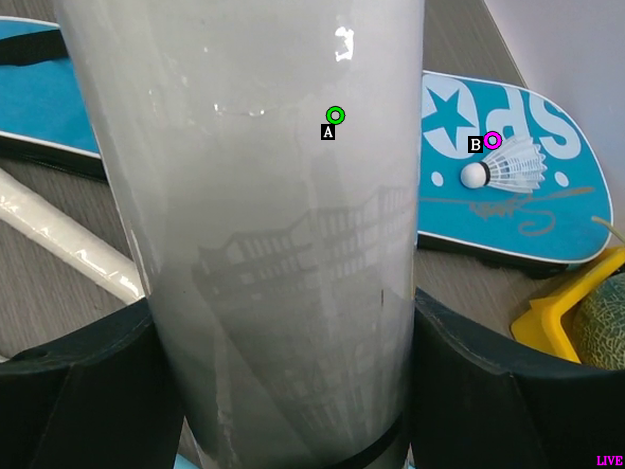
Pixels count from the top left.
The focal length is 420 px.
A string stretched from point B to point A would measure 19.0 in.
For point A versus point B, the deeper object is point B.
